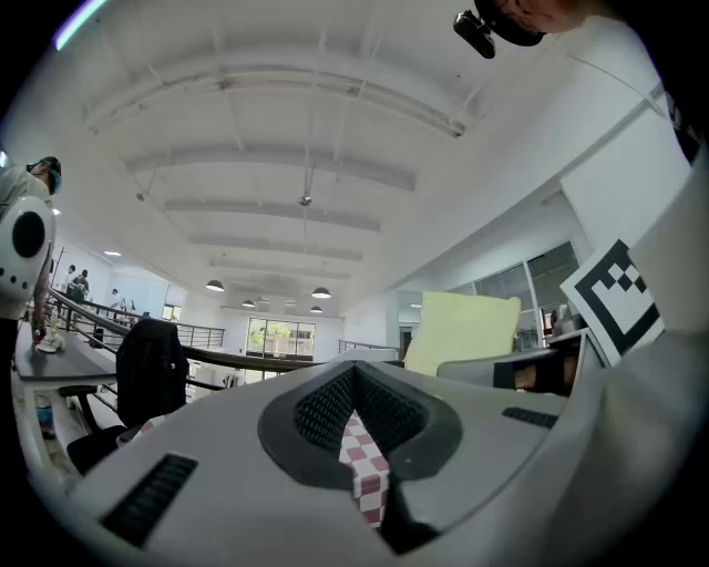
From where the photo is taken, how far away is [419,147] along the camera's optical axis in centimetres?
189.4

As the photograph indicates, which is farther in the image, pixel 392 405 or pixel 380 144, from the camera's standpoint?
pixel 380 144

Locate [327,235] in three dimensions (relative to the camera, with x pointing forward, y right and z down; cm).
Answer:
(407.2, -65.5, -115.1)

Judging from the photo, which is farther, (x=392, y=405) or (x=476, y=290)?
(x=476, y=290)

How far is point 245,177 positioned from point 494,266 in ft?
16.84

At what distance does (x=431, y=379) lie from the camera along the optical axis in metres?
0.08

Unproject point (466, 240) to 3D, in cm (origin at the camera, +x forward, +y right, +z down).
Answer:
(164.3, 127.4, -45.4)

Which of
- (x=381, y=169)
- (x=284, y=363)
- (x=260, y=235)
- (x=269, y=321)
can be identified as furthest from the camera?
(x=269, y=321)

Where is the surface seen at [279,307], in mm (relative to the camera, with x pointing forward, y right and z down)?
(6514, -3039, 1081)

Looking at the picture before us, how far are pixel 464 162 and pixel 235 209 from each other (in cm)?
420.3

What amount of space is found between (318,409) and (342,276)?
5759 millimetres

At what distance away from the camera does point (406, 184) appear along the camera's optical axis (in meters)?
2.44

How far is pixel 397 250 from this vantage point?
3066mm

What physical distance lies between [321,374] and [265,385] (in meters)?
0.03

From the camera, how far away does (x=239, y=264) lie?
5039 millimetres

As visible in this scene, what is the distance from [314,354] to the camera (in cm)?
629.4

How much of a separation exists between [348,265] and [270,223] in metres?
2.58

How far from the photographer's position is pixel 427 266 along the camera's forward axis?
2307mm

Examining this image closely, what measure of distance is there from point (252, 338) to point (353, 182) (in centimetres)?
693.3

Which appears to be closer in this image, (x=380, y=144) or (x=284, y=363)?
(x=284, y=363)

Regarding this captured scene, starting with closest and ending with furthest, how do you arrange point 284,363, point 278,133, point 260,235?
point 284,363, point 278,133, point 260,235

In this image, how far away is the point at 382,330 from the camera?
3.73 m

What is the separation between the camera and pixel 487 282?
3.09 meters
